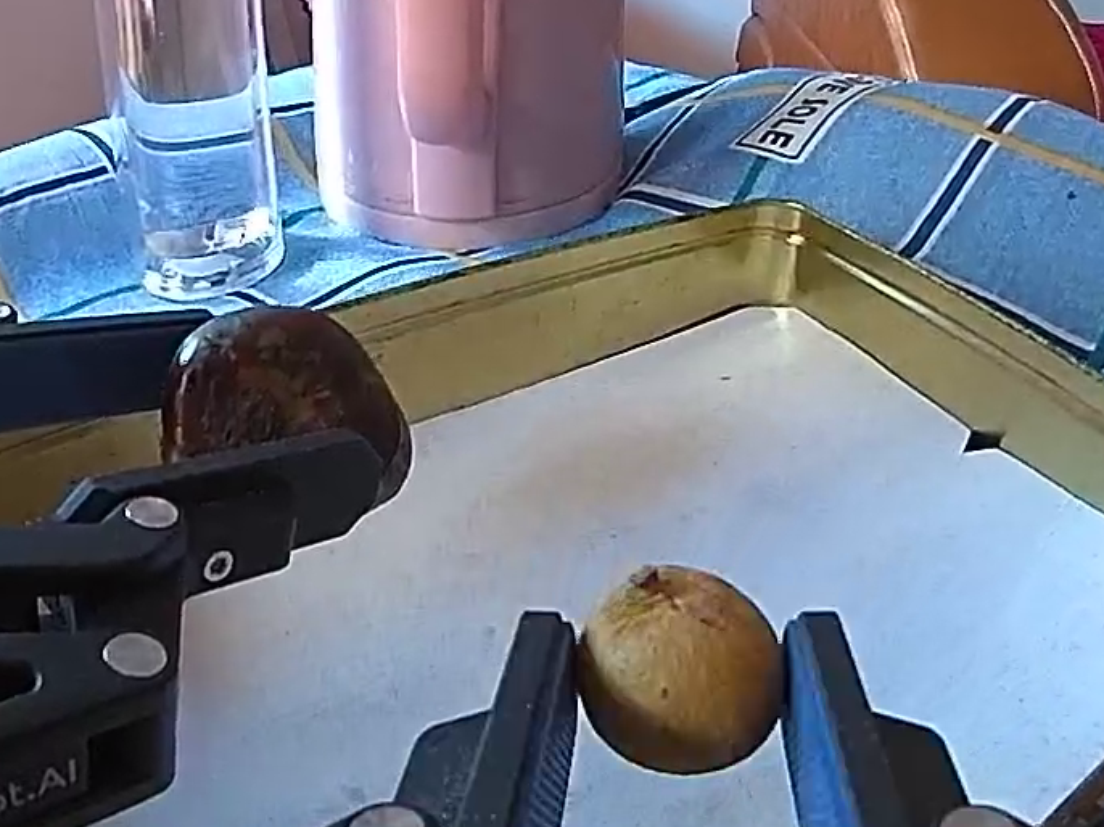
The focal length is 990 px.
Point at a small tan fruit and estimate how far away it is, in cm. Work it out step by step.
Pixel: (679, 662)
Opposite edges: (680, 567), (680, 773)
Apparent size = 773 - 567 = 206 px
Real size ≈ 2.4 cm
Depth = focal length × real size / apparent size = 990 × 2.4 / 206 = 11.5 cm
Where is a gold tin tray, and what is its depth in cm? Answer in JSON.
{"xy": [475, 335], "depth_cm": 27.1}
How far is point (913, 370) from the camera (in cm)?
29.1
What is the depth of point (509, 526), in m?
0.243
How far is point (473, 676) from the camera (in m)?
0.204
